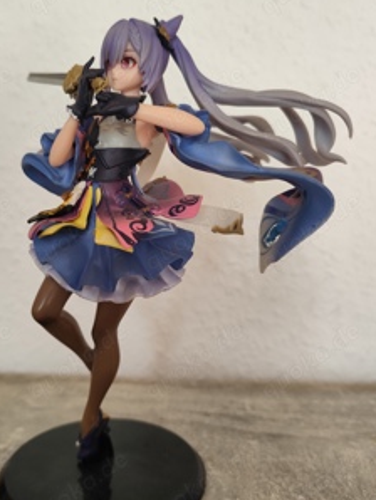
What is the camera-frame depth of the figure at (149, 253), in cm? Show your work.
Edges: (106, 33), (103, 441)
Physical size across the view ≈ 22.4 cm
Size in the image = √((106 - 103)² + (441 - 33)²) = 408 px
Focal length ≈ 450 px
Depth = focal length × physical size / size in the image = 450 × 22.4 / 408 = 24.7 cm
